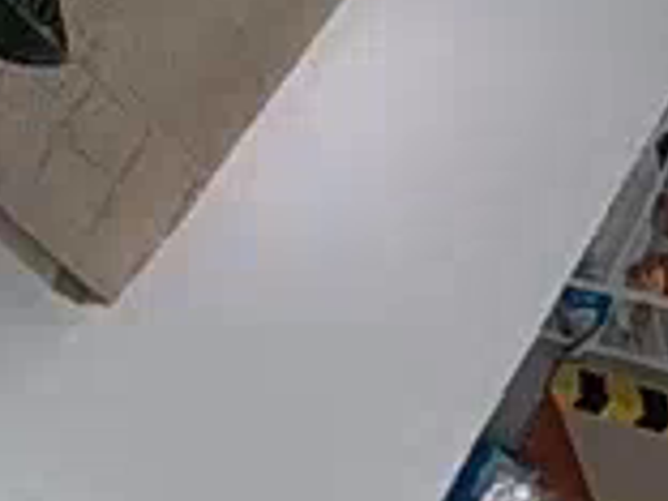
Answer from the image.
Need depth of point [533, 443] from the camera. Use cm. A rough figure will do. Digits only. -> 267
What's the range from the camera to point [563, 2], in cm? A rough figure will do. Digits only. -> 67
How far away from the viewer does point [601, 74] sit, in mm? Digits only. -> 732
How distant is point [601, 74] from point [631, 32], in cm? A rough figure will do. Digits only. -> 6
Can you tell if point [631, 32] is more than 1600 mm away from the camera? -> no
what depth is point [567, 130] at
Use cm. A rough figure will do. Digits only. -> 71
